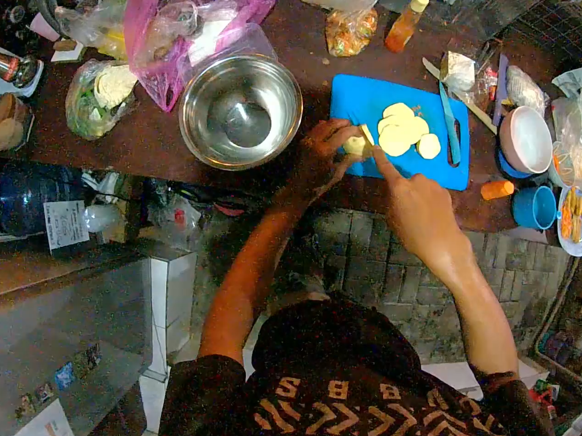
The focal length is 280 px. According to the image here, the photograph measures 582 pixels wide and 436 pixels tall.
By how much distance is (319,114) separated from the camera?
1.618 ft

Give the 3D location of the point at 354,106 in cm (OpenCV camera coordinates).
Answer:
(11.5, -20.6, 48.4)

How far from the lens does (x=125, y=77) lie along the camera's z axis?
0.46 meters

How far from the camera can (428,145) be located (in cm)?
46.5

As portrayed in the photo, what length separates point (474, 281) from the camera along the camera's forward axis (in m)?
0.28

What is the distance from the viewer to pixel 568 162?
456 mm

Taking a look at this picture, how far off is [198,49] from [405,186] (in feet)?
1.51

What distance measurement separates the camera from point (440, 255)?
11.51 inches

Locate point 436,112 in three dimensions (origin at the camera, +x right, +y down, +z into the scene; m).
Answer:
(0.292, -0.213, 0.487)

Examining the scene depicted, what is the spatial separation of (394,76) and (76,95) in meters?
0.66

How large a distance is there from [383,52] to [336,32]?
111mm

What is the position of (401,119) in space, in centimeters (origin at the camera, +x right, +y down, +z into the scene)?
(19.4, -17.5, 45.1)

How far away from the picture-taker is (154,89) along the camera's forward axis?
17.02 inches

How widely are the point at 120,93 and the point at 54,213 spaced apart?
557mm

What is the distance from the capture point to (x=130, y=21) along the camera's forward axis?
0.36 m

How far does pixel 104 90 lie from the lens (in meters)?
0.43
